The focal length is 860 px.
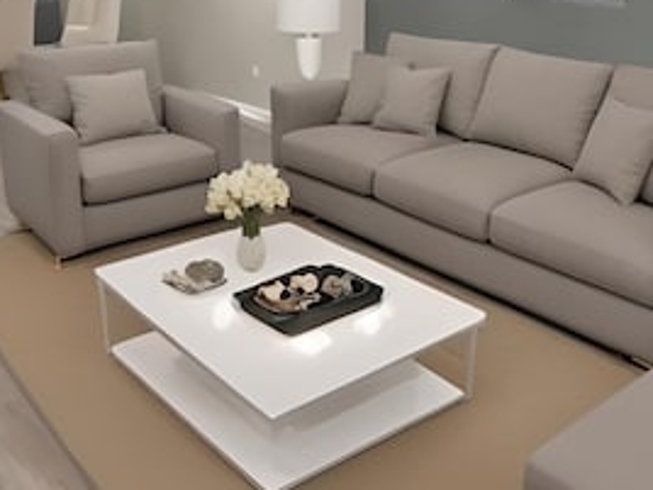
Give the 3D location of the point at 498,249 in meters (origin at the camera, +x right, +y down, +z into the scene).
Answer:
(0.66, 0.02, 3.47)

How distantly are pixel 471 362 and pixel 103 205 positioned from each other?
6.06ft

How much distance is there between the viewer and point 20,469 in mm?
2435

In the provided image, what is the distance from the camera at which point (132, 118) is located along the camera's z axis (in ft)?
13.7

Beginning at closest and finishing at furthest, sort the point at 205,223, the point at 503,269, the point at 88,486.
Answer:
the point at 88,486, the point at 503,269, the point at 205,223

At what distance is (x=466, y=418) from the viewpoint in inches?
109

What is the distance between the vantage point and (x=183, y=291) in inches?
111

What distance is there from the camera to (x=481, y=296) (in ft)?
12.0

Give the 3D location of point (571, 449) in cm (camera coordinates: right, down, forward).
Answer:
(51, 43, 190)

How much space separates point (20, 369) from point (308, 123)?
214 cm

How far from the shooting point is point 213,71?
724cm

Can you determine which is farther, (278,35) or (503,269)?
(278,35)

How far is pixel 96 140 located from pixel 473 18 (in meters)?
2.59

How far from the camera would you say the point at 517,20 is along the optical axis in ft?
16.9

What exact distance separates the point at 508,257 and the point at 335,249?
711 millimetres

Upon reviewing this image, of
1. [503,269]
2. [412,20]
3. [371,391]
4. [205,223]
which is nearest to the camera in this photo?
[371,391]

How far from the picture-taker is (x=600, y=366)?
314 cm

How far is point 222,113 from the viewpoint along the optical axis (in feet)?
13.7

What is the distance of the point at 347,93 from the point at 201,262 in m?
1.88

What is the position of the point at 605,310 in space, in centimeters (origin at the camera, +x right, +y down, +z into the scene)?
(96, 23, 314)

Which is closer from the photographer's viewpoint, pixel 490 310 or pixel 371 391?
pixel 371 391

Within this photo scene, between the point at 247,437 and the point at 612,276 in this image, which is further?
the point at 612,276

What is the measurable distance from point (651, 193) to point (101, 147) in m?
2.38
